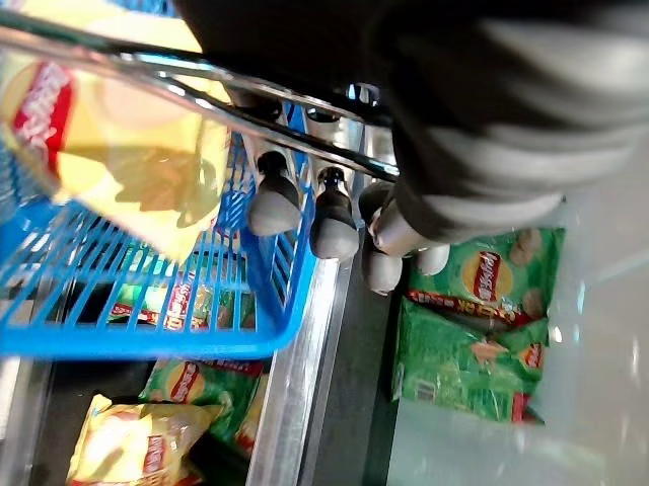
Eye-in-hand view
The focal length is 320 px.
Which of the spot at (522, 60) and the spot at (394, 232) is at the front, depth-wise? Format: JSON
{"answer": "spot at (522, 60)"}

The spot at (345, 225) is how far from the camera (cm)? Round it. Format: JSON
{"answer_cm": 11}

From the viewpoint of this shot, is the spot at (392, 217) under 20 centimetres away? Format: JSON
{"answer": true}

camera to the spot at (494, 17) distance pls
Use cm. Round it. Format: JSON
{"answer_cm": 4}

the spot at (335, 331) further from lens than the spot at (388, 87)
Format: JSON
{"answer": true}

